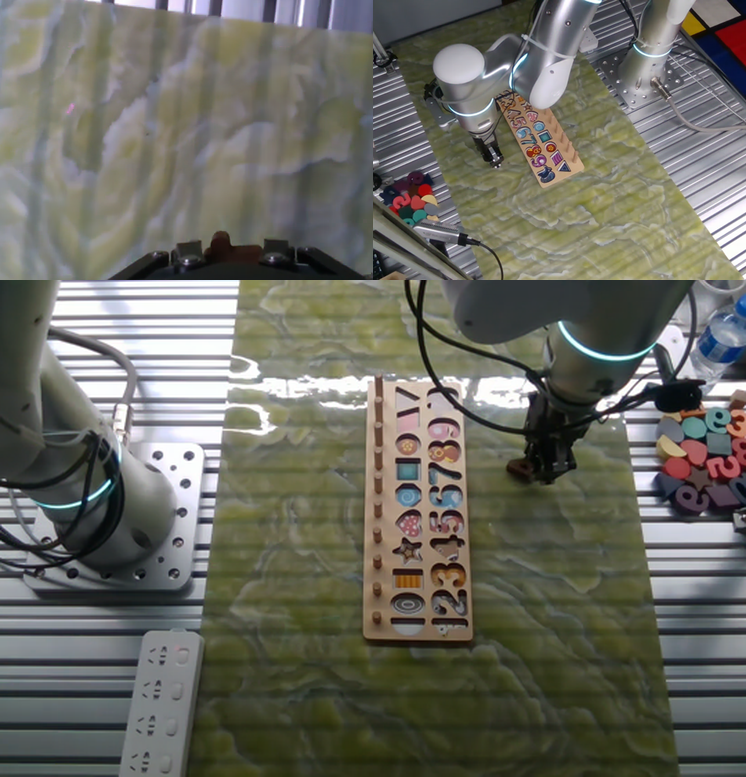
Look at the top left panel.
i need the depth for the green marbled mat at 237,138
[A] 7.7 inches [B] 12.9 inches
[B] 12.9 inches

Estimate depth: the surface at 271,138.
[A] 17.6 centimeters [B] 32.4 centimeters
[B] 32.4 centimeters

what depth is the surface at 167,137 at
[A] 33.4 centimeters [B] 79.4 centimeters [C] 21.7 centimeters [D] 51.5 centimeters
[A] 33.4 centimeters

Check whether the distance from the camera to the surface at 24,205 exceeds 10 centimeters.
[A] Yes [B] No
[A] Yes

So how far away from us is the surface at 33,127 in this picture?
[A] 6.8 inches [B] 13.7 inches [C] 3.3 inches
[B] 13.7 inches

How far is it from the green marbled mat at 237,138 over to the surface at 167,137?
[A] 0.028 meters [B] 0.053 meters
[B] 0.053 meters

